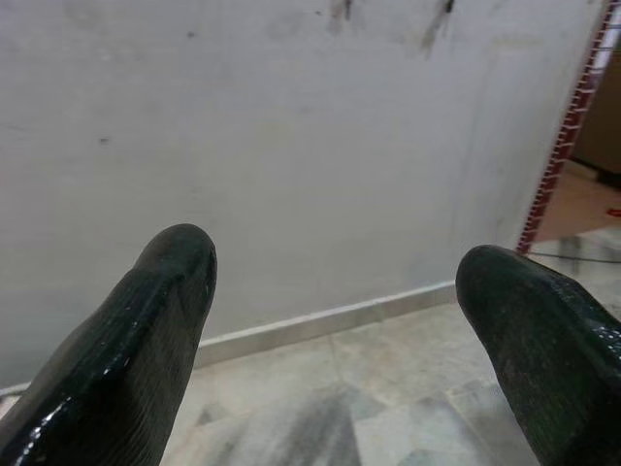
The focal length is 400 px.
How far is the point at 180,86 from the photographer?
792mm

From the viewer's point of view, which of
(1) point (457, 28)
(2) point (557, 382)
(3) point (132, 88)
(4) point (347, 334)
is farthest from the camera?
(4) point (347, 334)

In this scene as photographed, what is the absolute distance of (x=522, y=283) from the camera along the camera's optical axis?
0.079m

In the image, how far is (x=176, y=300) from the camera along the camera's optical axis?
2.85 inches

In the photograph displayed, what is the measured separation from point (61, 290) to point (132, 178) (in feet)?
1.001

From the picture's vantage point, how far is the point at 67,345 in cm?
5.9

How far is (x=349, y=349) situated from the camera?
1.183 meters

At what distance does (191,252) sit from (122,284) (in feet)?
0.064

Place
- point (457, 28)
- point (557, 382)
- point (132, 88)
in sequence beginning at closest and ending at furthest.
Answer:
point (557, 382), point (132, 88), point (457, 28)

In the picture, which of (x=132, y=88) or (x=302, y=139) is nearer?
(x=132, y=88)

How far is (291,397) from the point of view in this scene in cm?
104.0

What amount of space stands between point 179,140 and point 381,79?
46.8 centimetres

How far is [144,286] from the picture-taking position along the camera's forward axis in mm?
69

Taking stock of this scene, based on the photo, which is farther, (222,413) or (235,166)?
(222,413)

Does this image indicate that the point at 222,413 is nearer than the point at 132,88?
No

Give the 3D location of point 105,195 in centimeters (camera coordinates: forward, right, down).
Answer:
(82.8, -44.3, -8.0)

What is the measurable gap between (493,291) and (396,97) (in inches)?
35.88

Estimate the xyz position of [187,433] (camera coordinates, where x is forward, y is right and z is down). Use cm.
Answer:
(94.6, -30.7, 48.3)

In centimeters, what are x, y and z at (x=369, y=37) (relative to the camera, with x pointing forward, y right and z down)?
(84.0, 11.6, -42.1)

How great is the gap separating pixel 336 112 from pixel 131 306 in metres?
0.878

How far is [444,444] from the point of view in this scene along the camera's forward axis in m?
0.948

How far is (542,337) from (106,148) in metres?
0.893

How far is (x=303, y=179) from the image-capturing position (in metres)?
0.941
